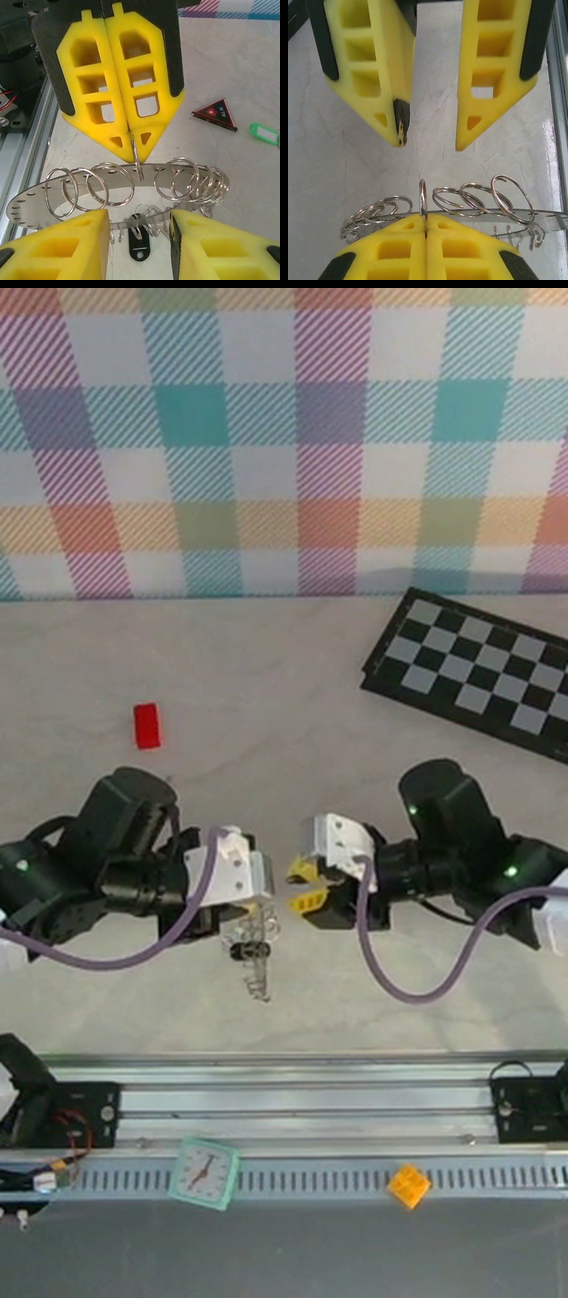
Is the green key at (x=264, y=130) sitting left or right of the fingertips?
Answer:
right
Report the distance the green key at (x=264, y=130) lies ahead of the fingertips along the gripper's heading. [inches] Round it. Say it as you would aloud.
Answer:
ten inches
